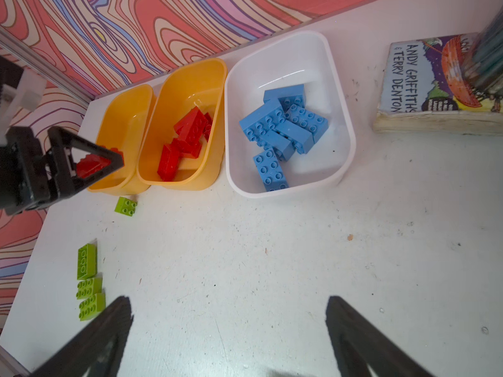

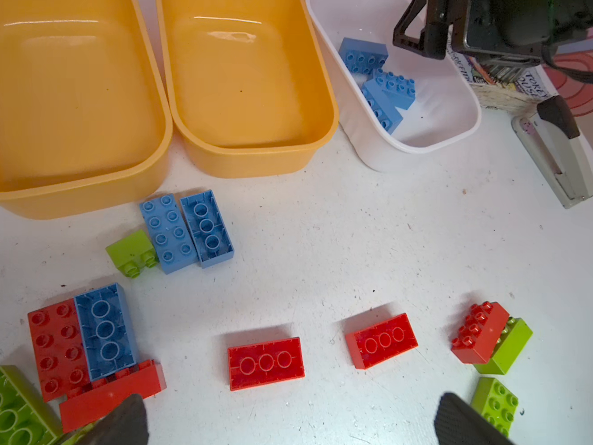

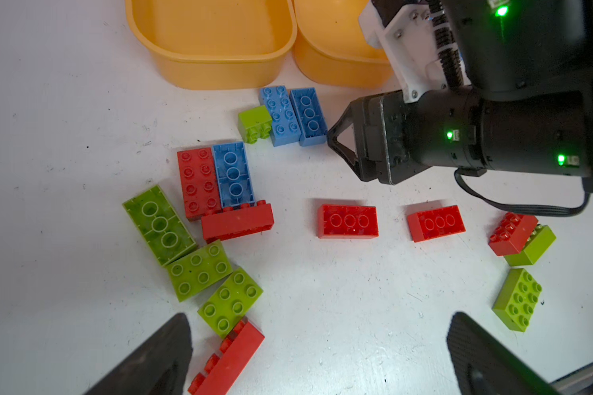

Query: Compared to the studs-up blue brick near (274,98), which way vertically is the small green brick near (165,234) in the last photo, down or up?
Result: Down.
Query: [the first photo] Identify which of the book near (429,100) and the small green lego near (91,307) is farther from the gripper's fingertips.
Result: The small green lego.
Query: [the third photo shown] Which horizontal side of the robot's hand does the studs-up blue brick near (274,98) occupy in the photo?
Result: Left.
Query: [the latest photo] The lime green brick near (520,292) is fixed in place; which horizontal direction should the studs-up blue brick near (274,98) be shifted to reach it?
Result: Right.
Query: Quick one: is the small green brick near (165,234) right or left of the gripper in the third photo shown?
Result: Left.
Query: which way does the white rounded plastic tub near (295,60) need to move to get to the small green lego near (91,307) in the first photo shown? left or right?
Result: Left.
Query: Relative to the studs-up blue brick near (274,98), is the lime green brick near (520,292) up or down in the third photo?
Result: Down.
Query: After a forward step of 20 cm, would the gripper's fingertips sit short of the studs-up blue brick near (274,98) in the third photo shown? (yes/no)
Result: Yes.
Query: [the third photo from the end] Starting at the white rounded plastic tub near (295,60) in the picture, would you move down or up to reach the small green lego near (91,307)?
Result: Down.
